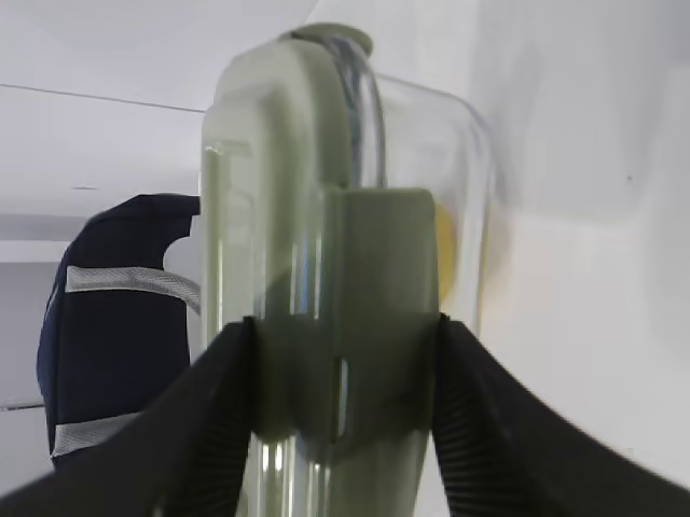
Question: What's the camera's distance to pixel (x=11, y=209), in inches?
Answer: 41

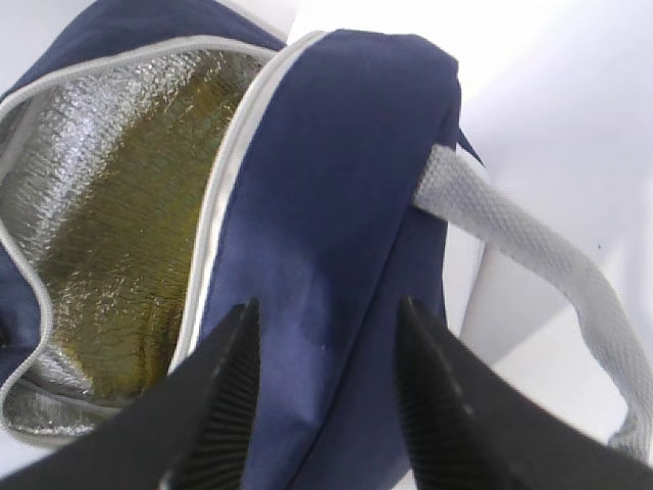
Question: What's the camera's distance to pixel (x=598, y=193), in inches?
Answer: 11

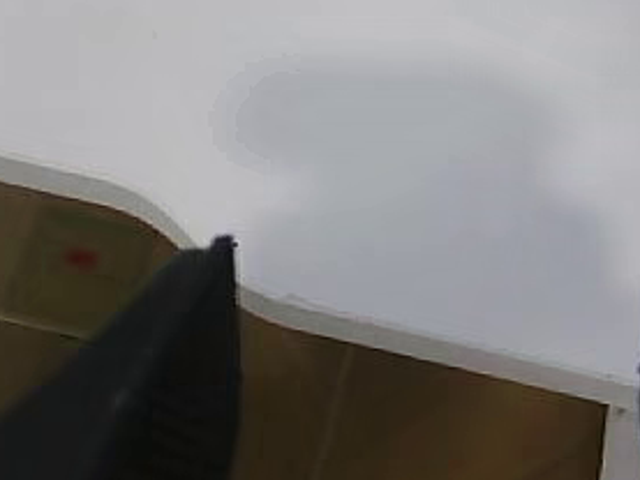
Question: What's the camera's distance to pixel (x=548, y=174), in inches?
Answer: 14

